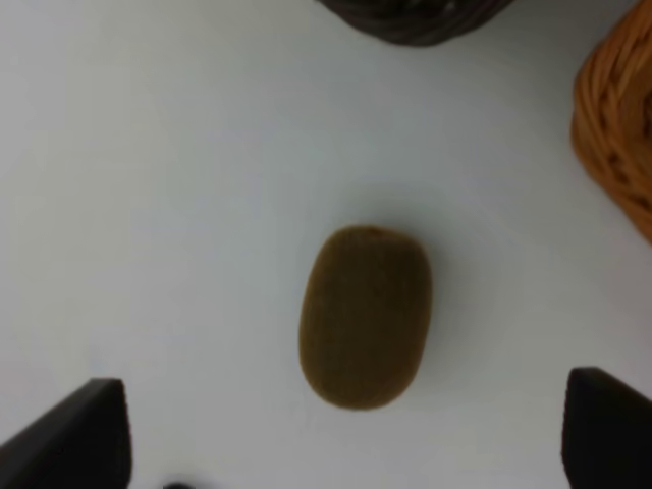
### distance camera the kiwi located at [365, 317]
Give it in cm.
24

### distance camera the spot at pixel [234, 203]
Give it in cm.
28

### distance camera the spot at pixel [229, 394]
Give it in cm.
29

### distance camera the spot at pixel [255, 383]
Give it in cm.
29

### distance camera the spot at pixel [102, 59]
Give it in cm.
28

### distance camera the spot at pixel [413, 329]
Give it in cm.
25

